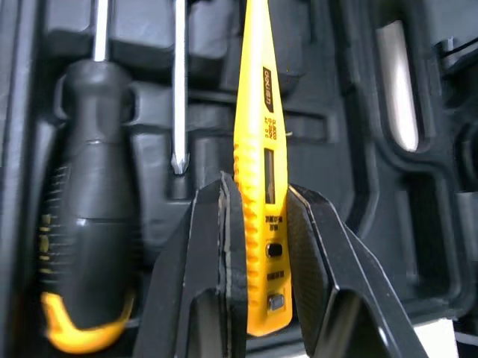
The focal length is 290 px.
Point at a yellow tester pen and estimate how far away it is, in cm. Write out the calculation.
Pixel: (259, 132)
Edge pixels: (234, 168), (286, 167)
Size in the image = sqrt((286 - 234)^2 + (168 - 167)^2) = 52 px
Physical size: about 1.7 cm
Depth = focal length * physical size / size in the image = 290 * 1.7 / 52 = 9.5 cm
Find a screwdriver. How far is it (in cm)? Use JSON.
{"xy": [88, 219], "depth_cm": 7.5}
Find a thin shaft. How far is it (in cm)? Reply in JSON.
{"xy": [180, 160], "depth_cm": 9.3}
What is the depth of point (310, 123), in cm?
13.0
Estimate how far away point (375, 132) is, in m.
0.131
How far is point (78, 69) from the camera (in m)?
0.084
